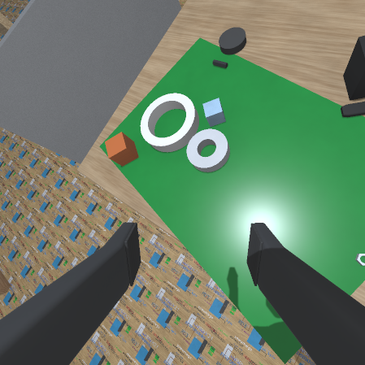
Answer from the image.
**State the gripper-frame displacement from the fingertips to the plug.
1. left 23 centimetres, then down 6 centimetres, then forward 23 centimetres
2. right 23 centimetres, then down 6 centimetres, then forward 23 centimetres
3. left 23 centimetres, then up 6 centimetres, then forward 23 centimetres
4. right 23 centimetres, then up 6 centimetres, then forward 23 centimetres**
4

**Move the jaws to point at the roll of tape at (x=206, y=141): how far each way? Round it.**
right 2 centimetres, then up 1 centimetre

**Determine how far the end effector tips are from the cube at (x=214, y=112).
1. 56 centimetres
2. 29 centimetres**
2

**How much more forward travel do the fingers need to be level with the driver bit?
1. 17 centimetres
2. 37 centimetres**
2

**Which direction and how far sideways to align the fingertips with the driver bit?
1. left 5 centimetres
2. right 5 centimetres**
2

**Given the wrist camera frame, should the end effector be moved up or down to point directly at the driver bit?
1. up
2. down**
1

